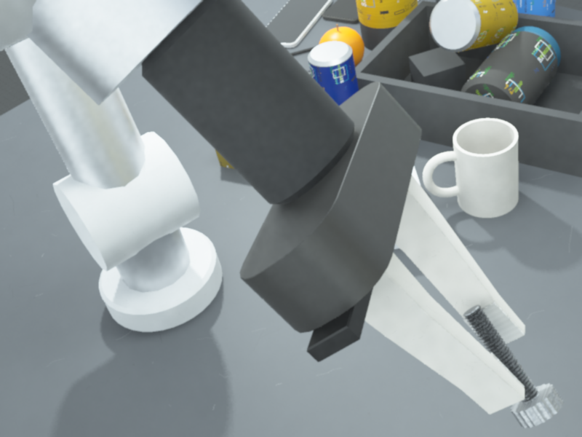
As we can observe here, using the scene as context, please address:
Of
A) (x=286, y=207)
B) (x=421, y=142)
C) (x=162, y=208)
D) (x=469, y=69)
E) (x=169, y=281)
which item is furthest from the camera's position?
(x=469, y=69)

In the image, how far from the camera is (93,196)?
73.5cm

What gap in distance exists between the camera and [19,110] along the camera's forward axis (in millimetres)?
1244

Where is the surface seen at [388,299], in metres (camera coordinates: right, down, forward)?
(0.033, 0.027, 0.261)

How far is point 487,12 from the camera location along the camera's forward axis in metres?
0.933

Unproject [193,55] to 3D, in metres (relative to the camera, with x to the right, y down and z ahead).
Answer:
(-0.030, -0.051, 0.244)

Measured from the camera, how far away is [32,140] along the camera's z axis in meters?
1.167

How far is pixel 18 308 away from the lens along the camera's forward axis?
896 mm

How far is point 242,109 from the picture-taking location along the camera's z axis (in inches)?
9.85

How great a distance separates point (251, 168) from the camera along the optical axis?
0.262m

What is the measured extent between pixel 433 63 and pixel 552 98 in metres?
0.156

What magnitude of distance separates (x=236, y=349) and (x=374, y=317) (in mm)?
536

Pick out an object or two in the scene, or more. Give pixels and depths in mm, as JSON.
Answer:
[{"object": "can", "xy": [472, 23], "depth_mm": 918}, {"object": "mug", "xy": [481, 173], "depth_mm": 818}]

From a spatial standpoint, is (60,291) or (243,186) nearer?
(60,291)

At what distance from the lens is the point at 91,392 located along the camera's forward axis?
2.565 ft

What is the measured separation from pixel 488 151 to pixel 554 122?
0.248ft

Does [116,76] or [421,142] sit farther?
[421,142]

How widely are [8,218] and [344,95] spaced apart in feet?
1.538
